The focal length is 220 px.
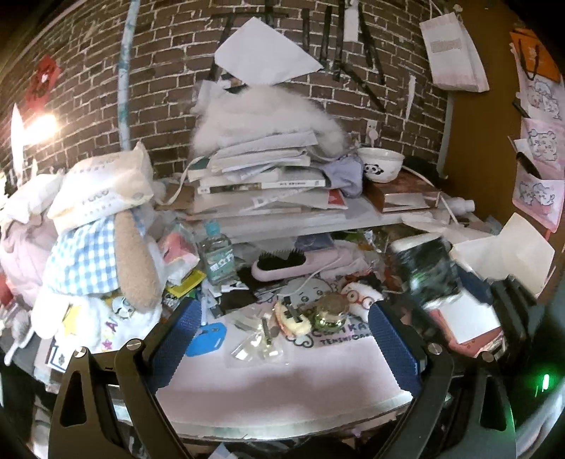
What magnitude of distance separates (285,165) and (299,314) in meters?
0.290

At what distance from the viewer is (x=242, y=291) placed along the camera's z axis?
0.346 metres

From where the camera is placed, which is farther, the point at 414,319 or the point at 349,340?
the point at 349,340

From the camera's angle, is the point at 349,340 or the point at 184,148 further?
the point at 184,148

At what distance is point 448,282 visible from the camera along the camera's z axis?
0.478 feet

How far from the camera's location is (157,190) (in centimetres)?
43.1

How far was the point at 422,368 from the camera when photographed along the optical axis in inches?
2.24

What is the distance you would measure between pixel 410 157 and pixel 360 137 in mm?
205

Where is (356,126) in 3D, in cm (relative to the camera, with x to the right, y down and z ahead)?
(24.3, -37.4, 61.4)

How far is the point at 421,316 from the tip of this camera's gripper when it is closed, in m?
0.106

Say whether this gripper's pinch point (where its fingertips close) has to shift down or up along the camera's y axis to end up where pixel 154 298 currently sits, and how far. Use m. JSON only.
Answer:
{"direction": "down", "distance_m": 0.025}

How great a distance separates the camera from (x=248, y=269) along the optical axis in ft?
1.276

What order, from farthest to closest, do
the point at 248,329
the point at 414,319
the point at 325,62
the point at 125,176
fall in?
the point at 325,62
the point at 248,329
the point at 125,176
the point at 414,319

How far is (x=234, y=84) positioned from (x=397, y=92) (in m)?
0.546

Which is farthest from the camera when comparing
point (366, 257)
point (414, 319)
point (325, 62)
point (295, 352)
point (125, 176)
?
point (325, 62)

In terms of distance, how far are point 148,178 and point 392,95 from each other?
76.6cm

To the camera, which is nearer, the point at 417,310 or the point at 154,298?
the point at 417,310

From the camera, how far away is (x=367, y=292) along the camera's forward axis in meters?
0.298

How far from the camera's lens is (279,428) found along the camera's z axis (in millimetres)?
174

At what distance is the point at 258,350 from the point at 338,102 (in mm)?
688

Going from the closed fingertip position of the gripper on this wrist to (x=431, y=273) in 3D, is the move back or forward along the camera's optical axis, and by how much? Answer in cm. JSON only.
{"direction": "forward", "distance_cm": 2.6}

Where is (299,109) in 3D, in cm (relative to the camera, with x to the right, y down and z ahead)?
(4.0, -30.5, 44.0)

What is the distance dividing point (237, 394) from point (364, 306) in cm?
21.1

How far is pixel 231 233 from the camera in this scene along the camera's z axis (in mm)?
380

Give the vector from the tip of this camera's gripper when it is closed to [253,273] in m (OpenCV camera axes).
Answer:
(-0.048, 0.020, 0.231)

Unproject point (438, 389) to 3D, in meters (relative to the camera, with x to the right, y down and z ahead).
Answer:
(0.050, 0.048, 0.043)

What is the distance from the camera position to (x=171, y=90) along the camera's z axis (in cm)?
47.9
